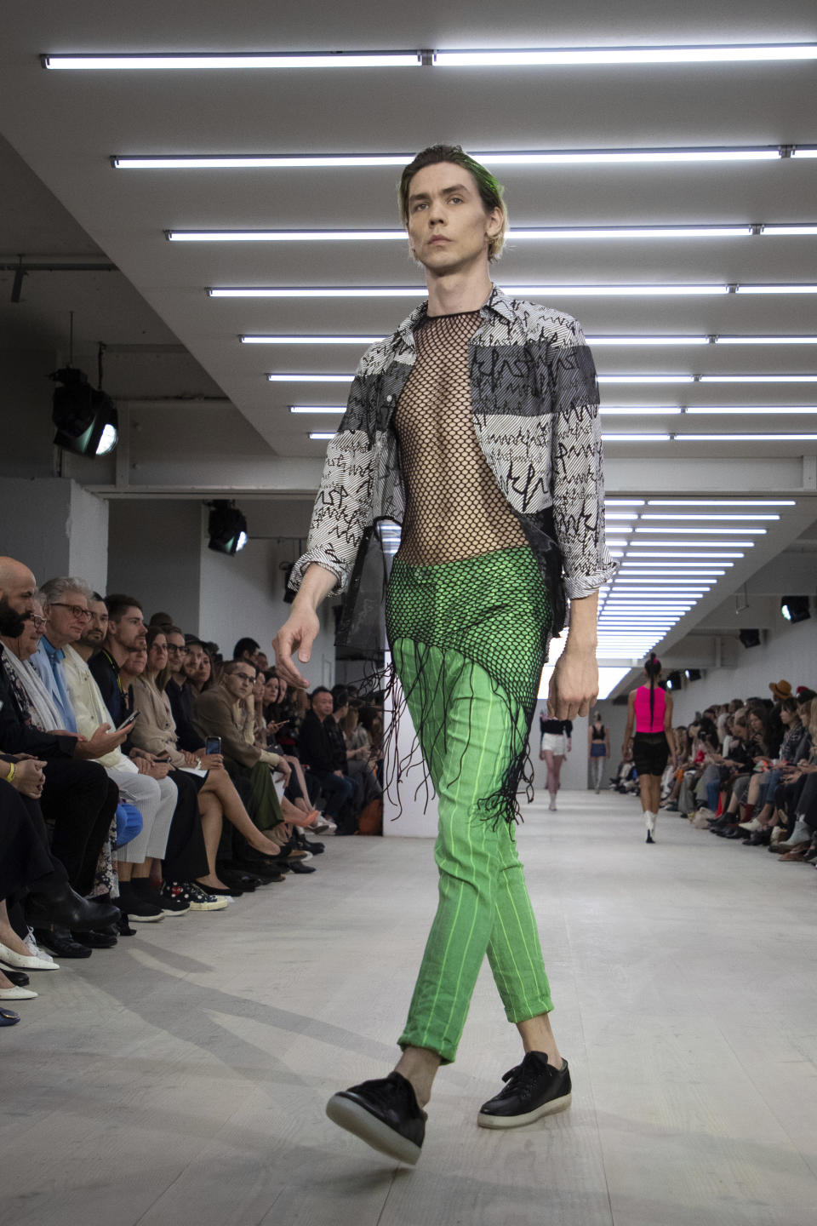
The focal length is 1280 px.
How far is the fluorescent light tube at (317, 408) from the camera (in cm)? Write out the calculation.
Edges: (289, 409), (346, 409)
Physical size ~ 38.6 cm
Size in pixels = 346 - 289 = 57 px
Distance = focal length * physical size / size in pixels = 1280 * 38.6 / 57 = 866.8 cm
